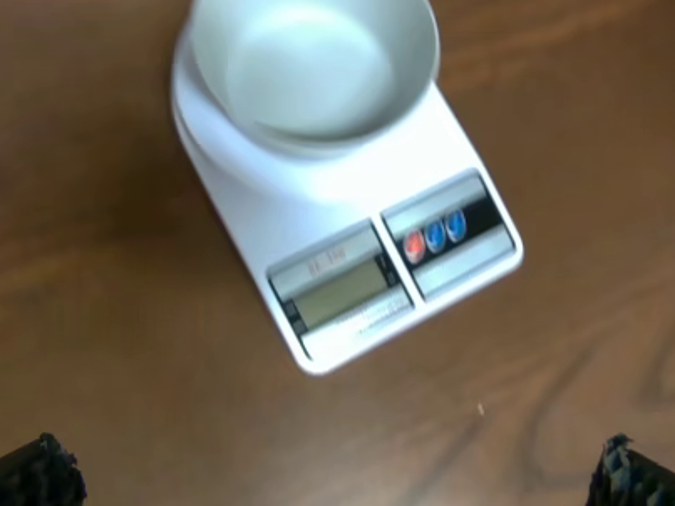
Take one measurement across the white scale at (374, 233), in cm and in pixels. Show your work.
Real span ≈ 15.0 cm
Edge pixels: (224, 220), (446, 103)
Span in pixels = √((446 − 224)² + (220 − 103)²) = 251 px
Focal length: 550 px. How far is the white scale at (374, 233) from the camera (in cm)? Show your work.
Distance from the camera = focal length × real span ÷ span in pixels = 550 × 15.0 ÷ 251 = 32.9 cm
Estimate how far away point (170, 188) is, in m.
0.32
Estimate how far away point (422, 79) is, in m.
0.27
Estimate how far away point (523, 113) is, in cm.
36.2
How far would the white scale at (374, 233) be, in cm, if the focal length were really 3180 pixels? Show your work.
Distance from the camera = focal length × real span ÷ span in pixels = 3180 × 15.0 ÷ 251 = 190.0 cm
